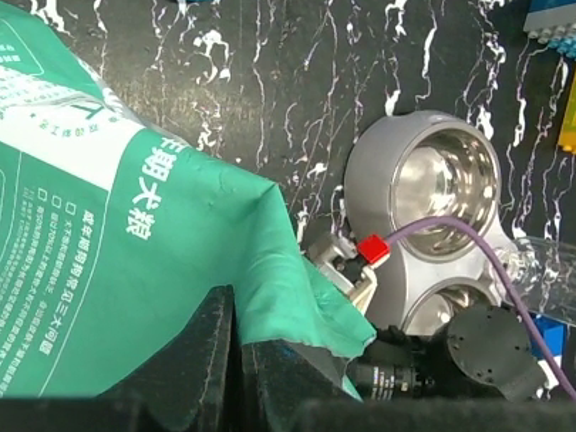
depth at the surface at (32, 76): 20 centimetres
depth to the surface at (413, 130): 52 centimetres
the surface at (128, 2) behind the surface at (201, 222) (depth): 26 centimetres
